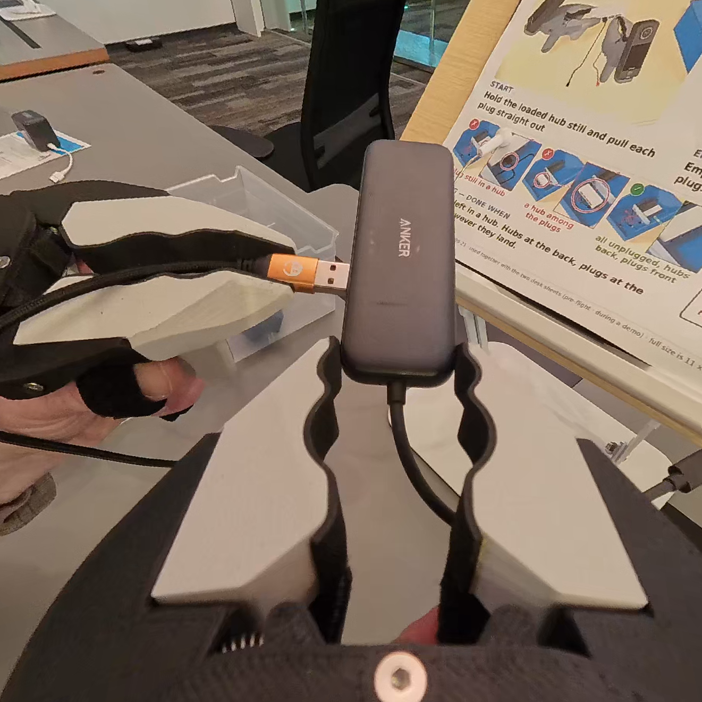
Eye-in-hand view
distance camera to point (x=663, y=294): 7.9 inches
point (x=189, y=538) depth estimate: 2.8 inches
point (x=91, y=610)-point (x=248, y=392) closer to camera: point (x=91, y=610)
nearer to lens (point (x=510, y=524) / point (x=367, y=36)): point (x=510, y=524)
